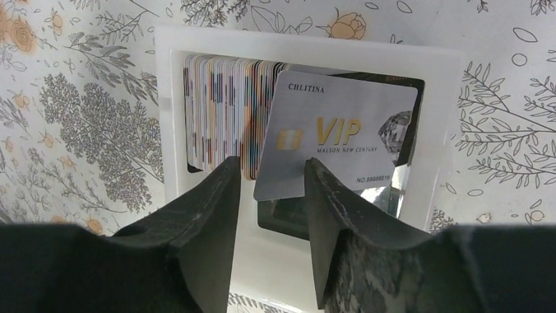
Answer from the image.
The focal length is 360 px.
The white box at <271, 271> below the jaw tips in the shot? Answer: Yes.
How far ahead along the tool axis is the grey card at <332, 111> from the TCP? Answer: Looks like 1.2 centimetres.
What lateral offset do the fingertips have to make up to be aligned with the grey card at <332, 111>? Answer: 2.4 centimetres to the right, approximately.
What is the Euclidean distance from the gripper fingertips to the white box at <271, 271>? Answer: The fingertips are 11.1 centimetres from the white box at <271, 271>.
